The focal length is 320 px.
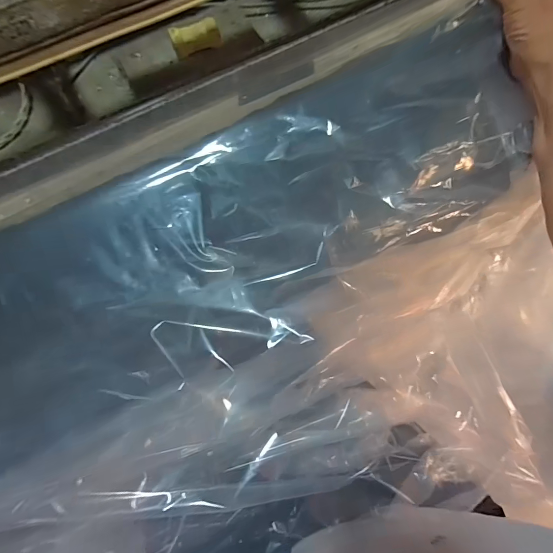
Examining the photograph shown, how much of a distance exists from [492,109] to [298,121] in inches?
7.97

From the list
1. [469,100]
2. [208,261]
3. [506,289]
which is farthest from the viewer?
[506,289]

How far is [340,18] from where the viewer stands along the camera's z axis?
1.143 feet

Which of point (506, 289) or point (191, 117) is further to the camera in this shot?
point (506, 289)

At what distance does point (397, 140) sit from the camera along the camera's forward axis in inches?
13.08

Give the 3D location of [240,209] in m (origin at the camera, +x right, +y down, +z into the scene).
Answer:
(-0.035, -0.065, 0.315)

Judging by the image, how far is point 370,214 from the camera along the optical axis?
12.20 inches

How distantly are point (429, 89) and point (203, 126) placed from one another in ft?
0.796

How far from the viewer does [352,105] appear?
342 millimetres

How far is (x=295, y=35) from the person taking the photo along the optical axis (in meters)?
0.342

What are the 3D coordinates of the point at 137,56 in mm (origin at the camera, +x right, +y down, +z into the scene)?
(-145, -229, 337)

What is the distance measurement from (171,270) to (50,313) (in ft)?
0.364

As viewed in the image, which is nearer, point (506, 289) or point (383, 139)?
point (383, 139)

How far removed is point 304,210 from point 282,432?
240mm

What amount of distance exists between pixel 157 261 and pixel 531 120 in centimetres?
40.6

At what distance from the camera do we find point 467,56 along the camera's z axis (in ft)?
1.165

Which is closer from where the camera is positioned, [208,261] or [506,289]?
[208,261]

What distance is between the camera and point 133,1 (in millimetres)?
248

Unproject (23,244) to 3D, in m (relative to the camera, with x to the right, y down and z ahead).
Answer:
(-0.238, -0.030, 0.304)

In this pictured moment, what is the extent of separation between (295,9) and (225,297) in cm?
35.4

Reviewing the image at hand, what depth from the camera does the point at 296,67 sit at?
0.354 metres

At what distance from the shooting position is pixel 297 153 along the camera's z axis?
327mm

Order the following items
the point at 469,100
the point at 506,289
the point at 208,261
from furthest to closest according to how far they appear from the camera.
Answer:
the point at 506,289 > the point at 469,100 > the point at 208,261
